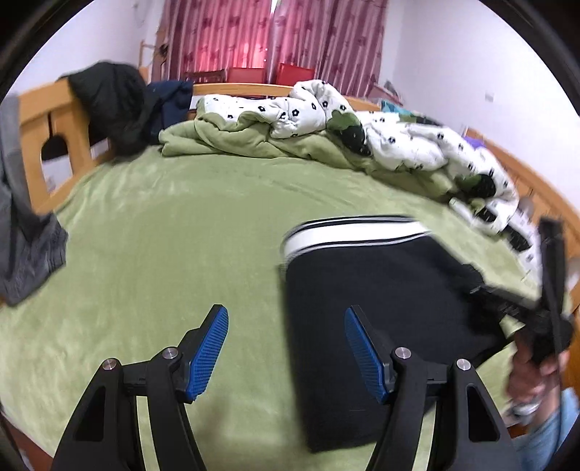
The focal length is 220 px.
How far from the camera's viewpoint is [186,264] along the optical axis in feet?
1.10

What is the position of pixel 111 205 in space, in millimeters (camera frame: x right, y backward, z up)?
(-445, -433, 120)

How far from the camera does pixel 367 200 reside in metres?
0.59

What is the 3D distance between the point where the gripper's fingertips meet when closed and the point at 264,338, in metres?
0.15

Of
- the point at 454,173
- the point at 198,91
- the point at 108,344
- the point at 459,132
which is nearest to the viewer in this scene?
the point at 108,344

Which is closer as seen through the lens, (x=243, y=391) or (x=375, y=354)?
(x=375, y=354)

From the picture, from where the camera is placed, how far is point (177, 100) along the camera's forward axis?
0.74 meters

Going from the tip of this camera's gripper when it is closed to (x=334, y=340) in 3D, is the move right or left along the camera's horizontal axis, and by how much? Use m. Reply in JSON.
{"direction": "right", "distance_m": 0.045}

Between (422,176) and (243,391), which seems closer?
(243,391)

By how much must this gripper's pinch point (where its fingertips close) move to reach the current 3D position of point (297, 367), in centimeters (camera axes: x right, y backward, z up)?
(1.3, -11.0, -10.2)

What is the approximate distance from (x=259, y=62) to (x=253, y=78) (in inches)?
7.96

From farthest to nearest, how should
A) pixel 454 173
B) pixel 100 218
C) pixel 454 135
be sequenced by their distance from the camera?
pixel 454 173, pixel 454 135, pixel 100 218

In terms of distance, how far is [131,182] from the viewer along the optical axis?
522mm

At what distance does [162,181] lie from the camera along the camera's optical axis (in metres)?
0.54

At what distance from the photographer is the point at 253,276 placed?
33.6cm

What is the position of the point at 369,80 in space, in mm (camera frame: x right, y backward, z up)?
(936, -1835, 1942)

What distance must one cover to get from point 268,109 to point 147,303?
67.6 cm

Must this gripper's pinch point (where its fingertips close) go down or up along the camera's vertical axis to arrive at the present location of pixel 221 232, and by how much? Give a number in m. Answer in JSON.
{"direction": "up", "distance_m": 0.072}

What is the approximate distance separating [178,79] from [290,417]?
2583mm

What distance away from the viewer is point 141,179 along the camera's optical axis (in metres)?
0.55

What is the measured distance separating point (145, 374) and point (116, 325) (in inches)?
9.99

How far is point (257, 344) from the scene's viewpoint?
25.6 centimetres

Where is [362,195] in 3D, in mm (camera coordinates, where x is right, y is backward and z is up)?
(224, -613, 167)

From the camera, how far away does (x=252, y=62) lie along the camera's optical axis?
5.217 feet

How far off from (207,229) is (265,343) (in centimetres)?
24.9

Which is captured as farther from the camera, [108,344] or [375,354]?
[108,344]

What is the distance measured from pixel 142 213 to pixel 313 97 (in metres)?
0.67
